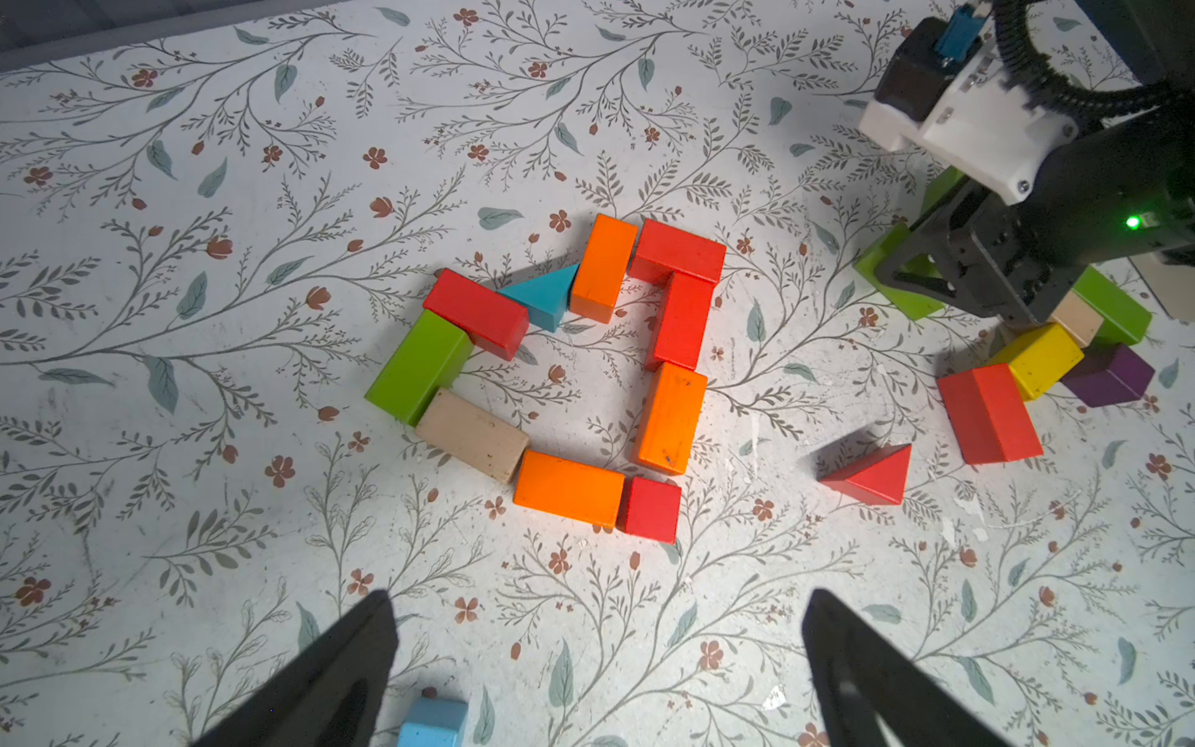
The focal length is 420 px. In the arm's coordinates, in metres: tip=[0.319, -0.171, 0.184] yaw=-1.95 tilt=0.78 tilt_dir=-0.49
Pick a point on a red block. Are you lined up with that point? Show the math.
Red block: pixel (495, 320)
Spot straight below the gripper: (568, 549)
Gap right in the image: about -0.048 m
Gap up in the image: about 0.126 m
Image right, in the arm's axes = (cos(yaw), sin(yaw)) = (cos(-1.95), sin(-1.95)) = (-0.370, -0.929)
Image up, in the arm's axes = (-sin(yaw), cos(yaw)) = (0.929, -0.370)
Move = gap right * image right + gap up * image up = -0.048 * (-0.370, -0.929) + 0.126 * (0.929, -0.370) = (0.135, -0.002) m
Target = tip + move = (0.319, -0.171) + (0.135, -0.002) = (0.454, -0.173) m
Distance to move = sqrt(0.135^2 + (-0.002)^2) = 0.135 m
Lined up (within 0.02 m)? 0.135 >= 0.02, so no
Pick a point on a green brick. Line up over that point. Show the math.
Green brick: pixel (429, 359)
Spot straight below the gripper: (568, 549)
Gap right in the image: about -0.084 m
Gap up in the image: about 0.101 m
Image right, in the arm's axes = (cos(yaw), sin(yaw)) = (cos(-1.95), sin(-1.95)) = (-0.370, -0.929)
Image up, in the arm's axes = (-sin(yaw), cos(yaw)) = (0.929, -0.370)
Move = gap right * image right + gap up * image up = -0.084 * (-0.370, -0.929) + 0.101 * (0.929, -0.370) = (0.125, 0.041) m
Target = tip + move = (0.319, -0.171) + (0.125, 0.041) = (0.444, -0.130) m
Distance to move = sqrt(0.125^2 + 0.041^2) = 0.132 m
Lined up to begin with (within 0.02 m)? 0.132 >= 0.02, so no
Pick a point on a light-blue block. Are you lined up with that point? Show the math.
Light-blue block: pixel (541, 294)
Spot straight below the gripper: (568, 549)
Gap right in the image: about -0.021 m
Gap up in the image: about 0.144 m
Image right, in the arm's axes = (cos(yaw), sin(yaw)) = (cos(-1.95), sin(-1.95)) = (-0.370, -0.929)
Image up, in the arm's axes = (-sin(yaw), cos(yaw)) = (0.929, -0.370)
Move = gap right * image right + gap up * image up = -0.021 * (-0.370, -0.929) + 0.144 * (0.929, -0.370) = (0.142, -0.034) m
Target = tip + move = (0.319, -0.171) + (0.142, -0.034) = (0.461, -0.205) m
Distance to move = sqrt(0.142^2 + (-0.034)^2) = 0.146 m
Lined up (within 0.02 m)? 0.146 >= 0.02, so no
